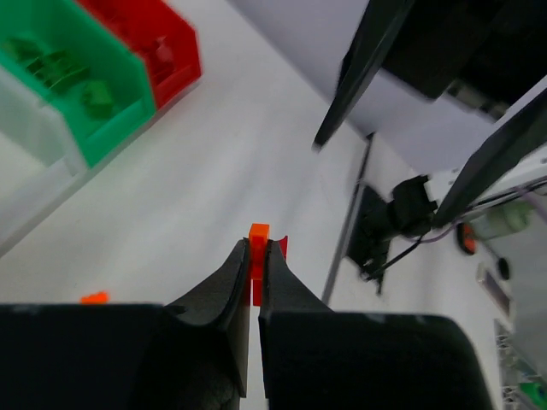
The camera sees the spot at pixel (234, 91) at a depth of 57.7 centimeters.
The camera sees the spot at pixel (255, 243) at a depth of 13.5 centimeters.
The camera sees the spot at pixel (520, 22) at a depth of 15.2 centimeters.
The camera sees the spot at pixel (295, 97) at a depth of 68.4 centimeters.
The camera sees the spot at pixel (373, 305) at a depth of 56.5 centimeters.
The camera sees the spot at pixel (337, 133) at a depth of 72.6 centimeters.
